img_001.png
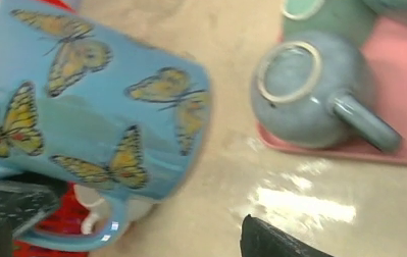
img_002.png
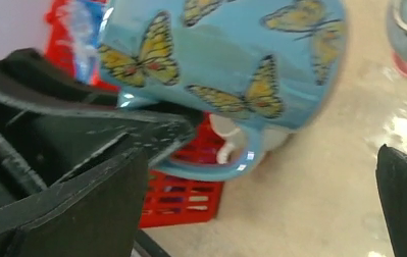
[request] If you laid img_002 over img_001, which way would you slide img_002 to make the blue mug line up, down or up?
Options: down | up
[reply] down
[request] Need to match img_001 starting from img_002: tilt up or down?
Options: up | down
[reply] up
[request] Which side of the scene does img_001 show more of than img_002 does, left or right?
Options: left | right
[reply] right
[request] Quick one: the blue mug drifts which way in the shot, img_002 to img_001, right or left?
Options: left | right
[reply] left
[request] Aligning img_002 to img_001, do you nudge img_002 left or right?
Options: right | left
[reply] left
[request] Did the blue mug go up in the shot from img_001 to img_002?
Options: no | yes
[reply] yes
